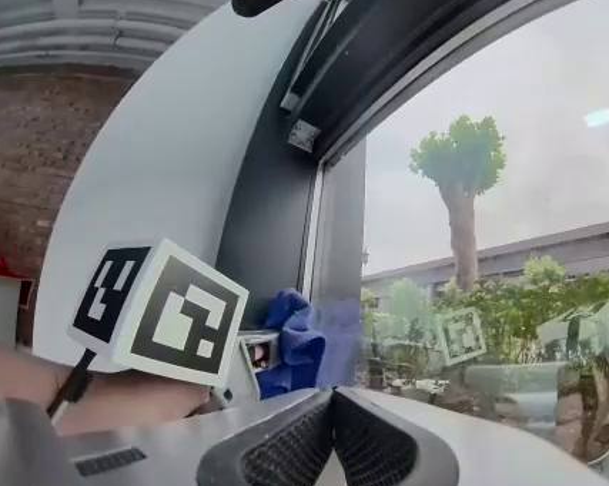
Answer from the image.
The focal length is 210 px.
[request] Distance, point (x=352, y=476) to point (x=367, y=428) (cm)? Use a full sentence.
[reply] The direct distance between point (x=352, y=476) and point (x=367, y=428) works out to 3.3 centimeters.
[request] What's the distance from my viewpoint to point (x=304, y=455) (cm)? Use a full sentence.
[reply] The range from the camera to point (x=304, y=455) is 6.4 centimeters.
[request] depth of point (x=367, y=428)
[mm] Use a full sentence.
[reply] Along the camera's viewing axis, point (x=367, y=428) is 63 millimeters out.
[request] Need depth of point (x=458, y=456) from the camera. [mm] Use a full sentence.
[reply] Looking through the camera, point (x=458, y=456) is about 31 millimeters away.
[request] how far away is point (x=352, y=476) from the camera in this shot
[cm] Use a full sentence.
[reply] The camera sees point (x=352, y=476) at a depth of 6.2 centimeters.
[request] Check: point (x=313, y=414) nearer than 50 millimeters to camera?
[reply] no
